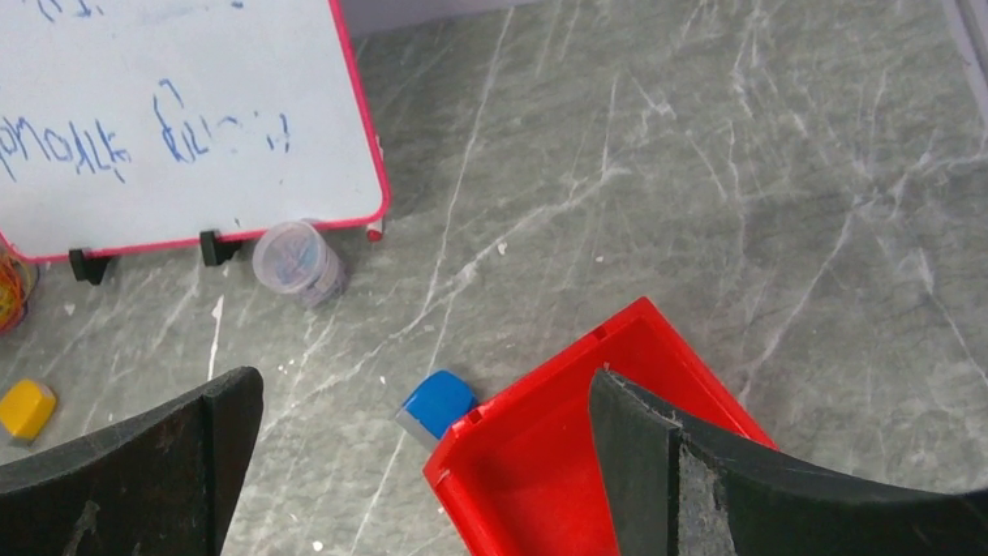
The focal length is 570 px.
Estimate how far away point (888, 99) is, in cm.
41.1
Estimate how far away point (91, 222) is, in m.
0.52
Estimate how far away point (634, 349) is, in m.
0.37
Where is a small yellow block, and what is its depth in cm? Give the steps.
Location: (26, 405)
Endpoints: (7, 394), (44, 425)
Span in pixels = sqrt((44 - 7)^2 + (425 - 394)^2) = 48 px
Physical span: about 4.5 cm
Depth = focal length * physical span / span in pixels = 570 * 4.5 / 48 = 53.4 cm
